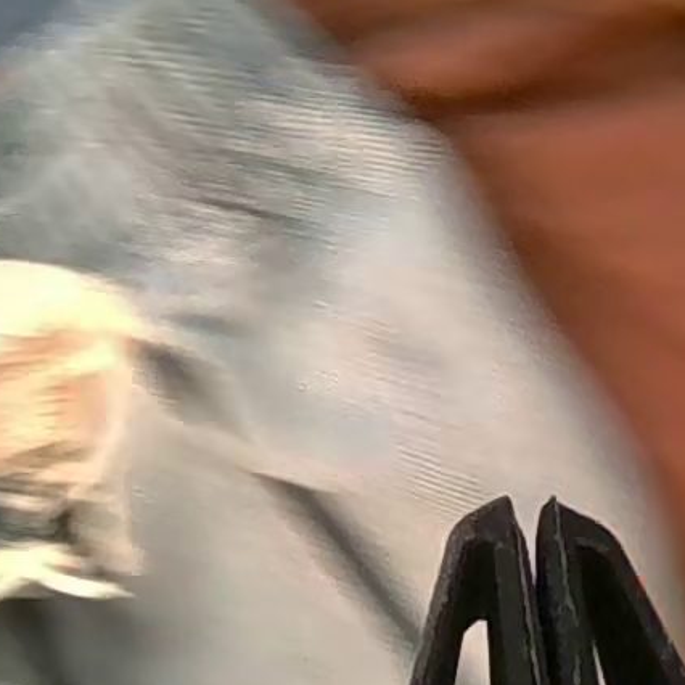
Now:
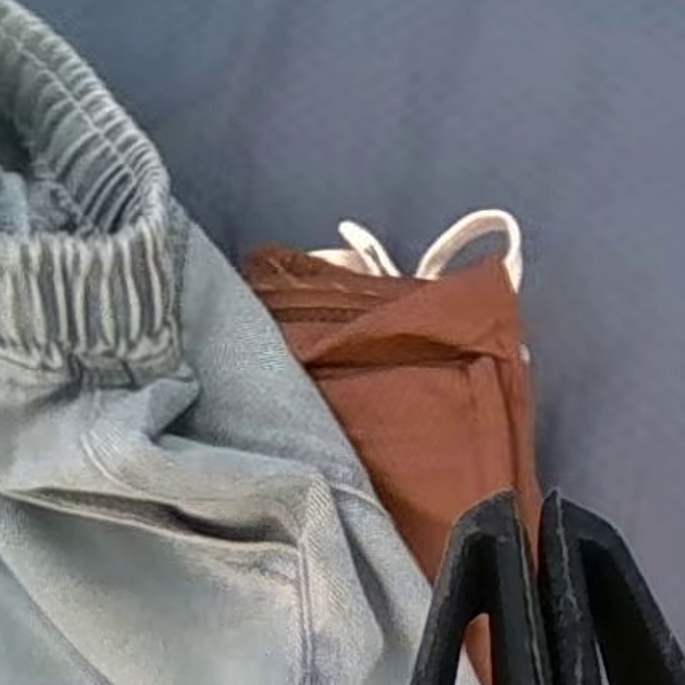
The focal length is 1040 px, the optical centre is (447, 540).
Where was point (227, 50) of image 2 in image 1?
out of view
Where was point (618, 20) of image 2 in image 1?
out of view
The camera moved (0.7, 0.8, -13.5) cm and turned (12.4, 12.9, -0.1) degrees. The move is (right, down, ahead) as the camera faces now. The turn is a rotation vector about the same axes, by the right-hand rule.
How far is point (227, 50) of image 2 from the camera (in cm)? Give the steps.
Match in image 1: out of view, so can't triangulate
Depth by eye: about 37.3 cm
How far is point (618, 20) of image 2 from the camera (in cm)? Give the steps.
Match in image 1: out of view, so can't triangulate
Depth by eye: about 33.9 cm
